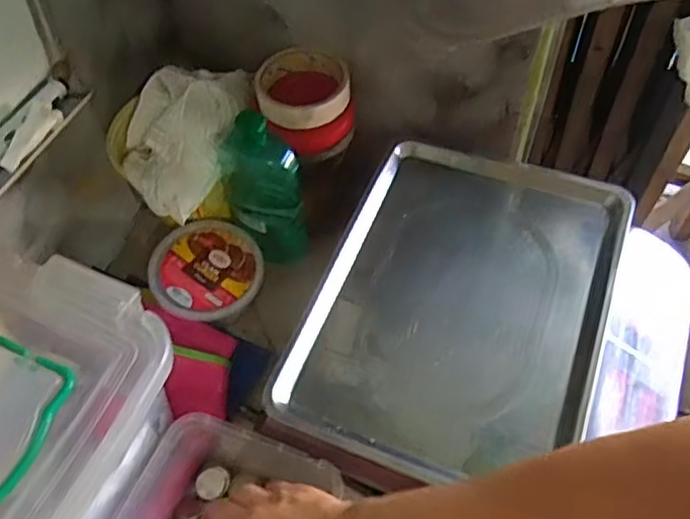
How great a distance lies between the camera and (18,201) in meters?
0.597

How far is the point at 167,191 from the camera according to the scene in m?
0.610

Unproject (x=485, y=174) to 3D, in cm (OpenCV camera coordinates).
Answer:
(13.8, -8.4, 62.8)

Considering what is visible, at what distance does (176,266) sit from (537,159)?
1.697 ft

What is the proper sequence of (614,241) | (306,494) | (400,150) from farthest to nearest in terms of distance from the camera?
1. (400,150)
2. (614,241)
3. (306,494)

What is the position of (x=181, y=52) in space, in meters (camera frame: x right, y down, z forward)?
(-0.180, -0.228, 0.683)

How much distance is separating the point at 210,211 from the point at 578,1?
1.395 feet

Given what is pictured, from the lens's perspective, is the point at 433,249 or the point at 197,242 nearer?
the point at 433,249

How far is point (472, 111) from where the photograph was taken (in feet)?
2.049

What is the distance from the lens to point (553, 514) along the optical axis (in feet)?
1.106

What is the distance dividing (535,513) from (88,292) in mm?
357

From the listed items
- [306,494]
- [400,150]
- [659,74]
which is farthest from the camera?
[659,74]

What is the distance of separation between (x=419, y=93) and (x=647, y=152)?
380mm

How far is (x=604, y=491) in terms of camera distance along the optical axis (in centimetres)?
32.5

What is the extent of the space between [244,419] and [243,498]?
14.1cm

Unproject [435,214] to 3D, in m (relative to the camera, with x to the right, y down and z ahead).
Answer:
(0.087, -0.043, 0.612)

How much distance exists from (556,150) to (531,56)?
1.091ft

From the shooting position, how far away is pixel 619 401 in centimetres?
54.6

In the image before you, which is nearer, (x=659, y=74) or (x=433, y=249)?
(x=433, y=249)

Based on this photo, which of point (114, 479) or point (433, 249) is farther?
point (433, 249)

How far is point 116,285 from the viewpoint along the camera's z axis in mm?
500

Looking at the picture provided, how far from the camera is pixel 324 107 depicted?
589 mm

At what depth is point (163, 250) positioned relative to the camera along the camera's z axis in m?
0.666
